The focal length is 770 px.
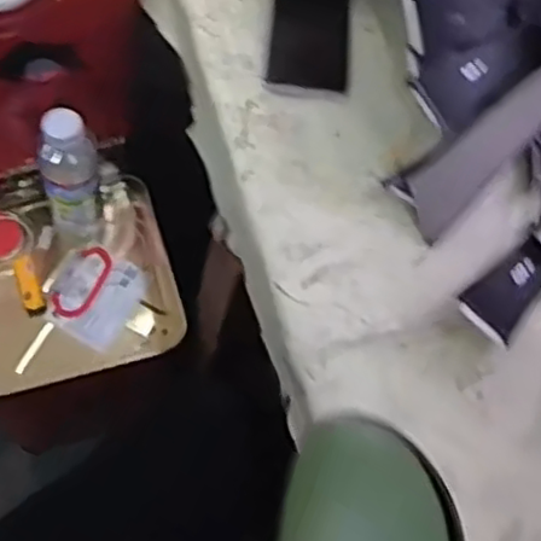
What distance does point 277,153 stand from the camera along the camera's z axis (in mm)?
599

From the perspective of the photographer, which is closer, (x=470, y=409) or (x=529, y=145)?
(x=470, y=409)

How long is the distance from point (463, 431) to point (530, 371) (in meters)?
0.074

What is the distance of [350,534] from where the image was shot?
1.344ft

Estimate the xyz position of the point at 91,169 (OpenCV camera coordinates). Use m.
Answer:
(-0.195, -0.111, 0.820)

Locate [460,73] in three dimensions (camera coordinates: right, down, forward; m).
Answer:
(0.149, -0.156, 0.592)

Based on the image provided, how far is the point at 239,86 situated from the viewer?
642mm

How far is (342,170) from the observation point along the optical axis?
609 mm

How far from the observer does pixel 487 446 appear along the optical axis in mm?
532

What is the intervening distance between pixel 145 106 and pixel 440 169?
1.329 ft

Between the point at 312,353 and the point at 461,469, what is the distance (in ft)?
0.392

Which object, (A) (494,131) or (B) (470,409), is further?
(A) (494,131)

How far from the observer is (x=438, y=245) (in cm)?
58.8

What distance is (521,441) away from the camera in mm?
539

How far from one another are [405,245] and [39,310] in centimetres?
49.4

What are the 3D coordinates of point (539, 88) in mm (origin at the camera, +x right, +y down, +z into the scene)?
(206, -140, 583)

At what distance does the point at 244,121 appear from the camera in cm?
61.6

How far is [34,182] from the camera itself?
937mm

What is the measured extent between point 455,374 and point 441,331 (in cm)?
3.1

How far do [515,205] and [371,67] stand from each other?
16.7 centimetres
